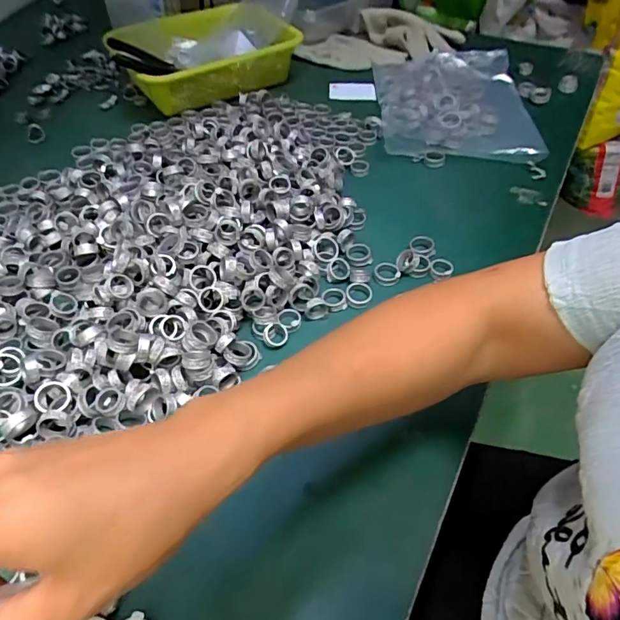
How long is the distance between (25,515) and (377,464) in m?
0.273

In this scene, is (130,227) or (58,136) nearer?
(130,227)

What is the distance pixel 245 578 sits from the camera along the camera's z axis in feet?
1.111

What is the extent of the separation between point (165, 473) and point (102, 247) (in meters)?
0.403

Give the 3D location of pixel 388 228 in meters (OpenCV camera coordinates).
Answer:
(0.088, -0.093, 0.555)

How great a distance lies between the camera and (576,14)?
1.582 metres

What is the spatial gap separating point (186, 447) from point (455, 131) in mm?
620

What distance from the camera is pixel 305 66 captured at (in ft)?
2.939

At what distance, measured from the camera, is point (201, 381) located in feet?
1.361

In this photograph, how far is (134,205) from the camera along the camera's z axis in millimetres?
546

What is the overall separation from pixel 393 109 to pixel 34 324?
0.542 meters

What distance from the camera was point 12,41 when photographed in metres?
1.001

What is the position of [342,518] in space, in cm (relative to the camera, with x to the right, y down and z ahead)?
(2.4, 15.6, 36.5)

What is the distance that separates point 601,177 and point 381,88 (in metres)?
1.275

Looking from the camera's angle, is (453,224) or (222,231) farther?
(453,224)

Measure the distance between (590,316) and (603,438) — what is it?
0.224 ft

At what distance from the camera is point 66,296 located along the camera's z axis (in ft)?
1.580

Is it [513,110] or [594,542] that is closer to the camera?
[594,542]

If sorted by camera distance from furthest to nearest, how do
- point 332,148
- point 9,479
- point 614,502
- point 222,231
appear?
point 332,148 → point 222,231 → point 614,502 → point 9,479

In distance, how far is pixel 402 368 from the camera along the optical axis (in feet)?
0.857

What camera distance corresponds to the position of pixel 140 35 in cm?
76.3

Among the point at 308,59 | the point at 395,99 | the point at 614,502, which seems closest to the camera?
the point at 614,502

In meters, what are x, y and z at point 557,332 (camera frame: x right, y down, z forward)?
(0.144, 0.013, 0.285)
